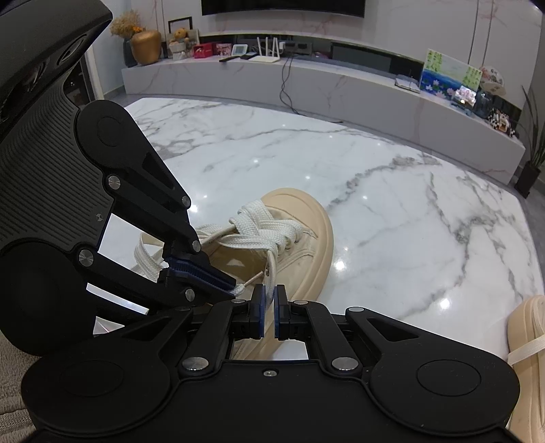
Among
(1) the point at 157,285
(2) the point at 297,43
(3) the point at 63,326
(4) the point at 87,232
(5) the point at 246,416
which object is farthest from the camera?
(2) the point at 297,43

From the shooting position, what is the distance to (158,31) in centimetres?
166.3

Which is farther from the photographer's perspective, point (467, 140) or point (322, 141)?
point (467, 140)

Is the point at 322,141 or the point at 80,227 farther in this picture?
the point at 322,141

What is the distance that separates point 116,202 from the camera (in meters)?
0.107

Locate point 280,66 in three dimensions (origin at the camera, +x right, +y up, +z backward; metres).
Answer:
(0.062, 1.041, -1.394)

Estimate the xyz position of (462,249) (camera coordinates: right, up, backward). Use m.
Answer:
(0.281, -0.030, -0.296)

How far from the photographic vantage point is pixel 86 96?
203.7 centimetres

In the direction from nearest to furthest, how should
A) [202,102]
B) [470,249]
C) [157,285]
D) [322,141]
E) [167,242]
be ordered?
[157,285], [167,242], [470,249], [322,141], [202,102]

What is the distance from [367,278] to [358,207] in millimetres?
120

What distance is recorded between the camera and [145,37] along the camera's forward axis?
159.8 cm

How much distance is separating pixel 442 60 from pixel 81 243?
5.926 feet

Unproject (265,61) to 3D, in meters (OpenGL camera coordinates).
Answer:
(-0.031, 1.113, -1.429)

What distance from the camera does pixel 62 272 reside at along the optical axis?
7.1cm

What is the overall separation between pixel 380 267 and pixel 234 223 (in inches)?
7.33

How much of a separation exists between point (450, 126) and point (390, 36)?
0.684 m

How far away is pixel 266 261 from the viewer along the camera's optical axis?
195 millimetres

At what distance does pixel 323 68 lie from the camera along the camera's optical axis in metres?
1.343

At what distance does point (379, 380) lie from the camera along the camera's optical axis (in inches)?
1.82

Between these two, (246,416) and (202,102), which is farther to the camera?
(202,102)

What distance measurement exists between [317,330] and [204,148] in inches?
17.62

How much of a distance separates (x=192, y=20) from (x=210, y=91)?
0.759m

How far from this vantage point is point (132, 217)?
11.9cm
